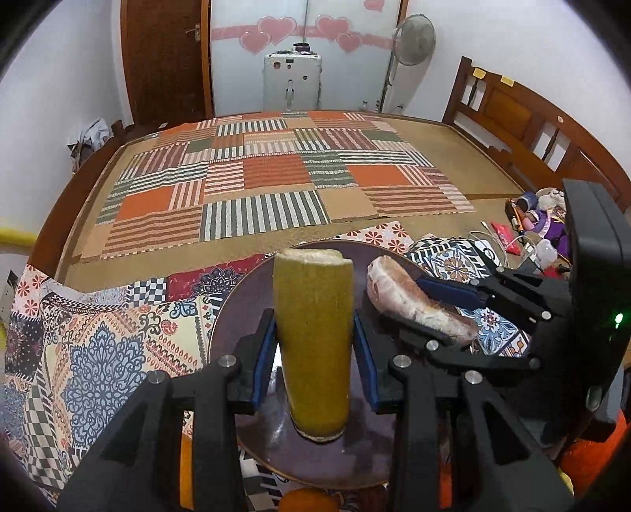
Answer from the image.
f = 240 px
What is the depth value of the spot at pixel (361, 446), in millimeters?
Its depth is about 120 millimeters.

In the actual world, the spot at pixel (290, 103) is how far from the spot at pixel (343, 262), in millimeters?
Looks like 1620 millimeters.

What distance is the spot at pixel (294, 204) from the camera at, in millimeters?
Estimated at 569 millimeters.

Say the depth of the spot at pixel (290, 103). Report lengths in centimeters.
Looks like 136.8 centimeters.

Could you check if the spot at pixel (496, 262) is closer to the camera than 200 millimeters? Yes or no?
no

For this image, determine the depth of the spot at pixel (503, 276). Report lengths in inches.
5.5 inches or so.

